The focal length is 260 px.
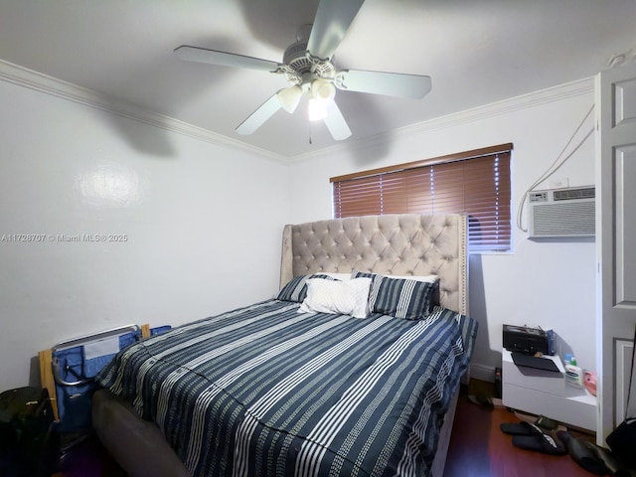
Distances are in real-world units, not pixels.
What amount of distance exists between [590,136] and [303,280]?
2.46 metres

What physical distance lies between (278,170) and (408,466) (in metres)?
3.01

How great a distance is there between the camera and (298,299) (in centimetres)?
250

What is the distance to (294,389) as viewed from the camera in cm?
101

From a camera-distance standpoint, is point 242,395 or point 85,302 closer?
point 242,395

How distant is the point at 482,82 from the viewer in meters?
1.80

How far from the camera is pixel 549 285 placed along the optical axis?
76.9 inches

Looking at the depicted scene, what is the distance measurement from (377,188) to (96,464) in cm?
296

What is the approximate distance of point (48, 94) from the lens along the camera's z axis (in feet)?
5.51

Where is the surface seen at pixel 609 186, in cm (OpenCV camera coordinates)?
(156, -28, 140)

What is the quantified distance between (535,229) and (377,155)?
4.91 feet

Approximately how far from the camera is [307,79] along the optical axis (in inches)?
52.6

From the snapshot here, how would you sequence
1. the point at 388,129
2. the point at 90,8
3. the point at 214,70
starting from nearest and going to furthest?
1. the point at 90,8
2. the point at 214,70
3. the point at 388,129

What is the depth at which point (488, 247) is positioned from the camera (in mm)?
2219

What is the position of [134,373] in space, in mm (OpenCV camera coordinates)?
(-920, 676, 1313)

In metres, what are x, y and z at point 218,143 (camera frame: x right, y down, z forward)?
(-0.99, -0.94, 2.60)

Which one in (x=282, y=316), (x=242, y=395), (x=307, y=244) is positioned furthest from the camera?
(x=307, y=244)

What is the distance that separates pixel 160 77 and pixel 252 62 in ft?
2.85

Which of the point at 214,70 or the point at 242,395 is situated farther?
the point at 214,70

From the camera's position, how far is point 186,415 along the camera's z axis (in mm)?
1037

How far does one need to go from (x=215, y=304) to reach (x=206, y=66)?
1.95 metres

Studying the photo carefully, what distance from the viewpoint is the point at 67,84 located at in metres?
1.71
